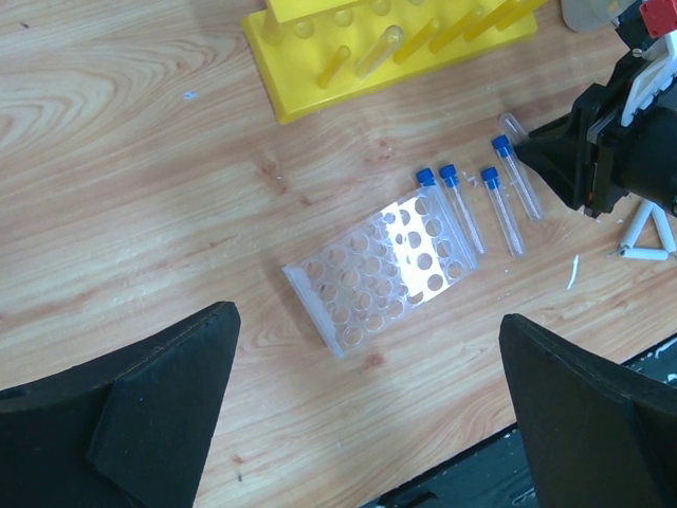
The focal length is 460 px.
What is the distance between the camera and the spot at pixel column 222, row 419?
35 centimeters
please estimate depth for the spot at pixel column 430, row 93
37 centimeters
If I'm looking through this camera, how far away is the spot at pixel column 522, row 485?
42 centimeters
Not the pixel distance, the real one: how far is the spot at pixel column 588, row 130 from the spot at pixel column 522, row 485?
33 centimeters
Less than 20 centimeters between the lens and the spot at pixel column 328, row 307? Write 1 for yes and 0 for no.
0
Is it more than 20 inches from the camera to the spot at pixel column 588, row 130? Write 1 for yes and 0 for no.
0
